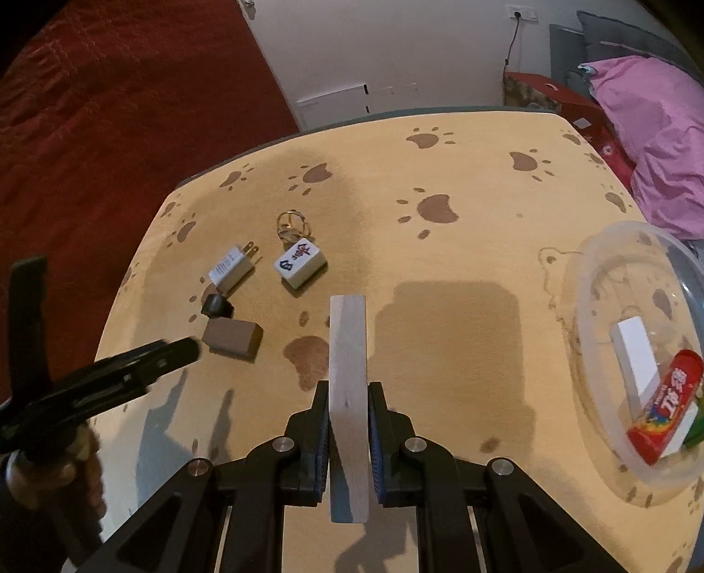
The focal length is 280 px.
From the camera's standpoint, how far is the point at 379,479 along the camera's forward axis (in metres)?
0.07

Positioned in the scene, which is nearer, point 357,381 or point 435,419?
point 357,381

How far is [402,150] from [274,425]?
0.33 meters

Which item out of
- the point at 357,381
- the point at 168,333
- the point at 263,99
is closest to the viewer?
the point at 357,381

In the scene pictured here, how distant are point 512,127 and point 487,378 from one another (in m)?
0.36

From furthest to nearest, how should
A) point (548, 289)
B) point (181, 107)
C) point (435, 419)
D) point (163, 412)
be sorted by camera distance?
point (181, 107), point (163, 412), point (548, 289), point (435, 419)

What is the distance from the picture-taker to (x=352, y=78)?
4.117 feet

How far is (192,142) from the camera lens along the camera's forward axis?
2.029ft

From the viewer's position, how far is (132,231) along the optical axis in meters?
0.43

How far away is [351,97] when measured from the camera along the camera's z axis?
1.35 meters

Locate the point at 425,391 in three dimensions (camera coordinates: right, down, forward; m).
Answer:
(0.049, 0.069, 0.177)

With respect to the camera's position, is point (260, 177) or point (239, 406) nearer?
point (239, 406)

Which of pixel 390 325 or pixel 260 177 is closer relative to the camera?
pixel 390 325

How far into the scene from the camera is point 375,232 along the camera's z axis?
263 millimetres

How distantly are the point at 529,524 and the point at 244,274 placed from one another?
293 millimetres

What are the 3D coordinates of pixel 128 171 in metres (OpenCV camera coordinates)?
(-0.457, -0.254, 0.417)

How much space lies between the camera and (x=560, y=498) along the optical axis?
10.7 cm

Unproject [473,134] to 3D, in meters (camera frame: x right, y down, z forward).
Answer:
(0.160, -0.209, 0.318)

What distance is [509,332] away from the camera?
18.0cm

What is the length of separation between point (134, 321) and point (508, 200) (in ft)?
1.60

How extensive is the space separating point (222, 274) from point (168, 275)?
142 mm

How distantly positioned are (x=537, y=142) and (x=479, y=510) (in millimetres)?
409

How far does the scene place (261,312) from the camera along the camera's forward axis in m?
0.25
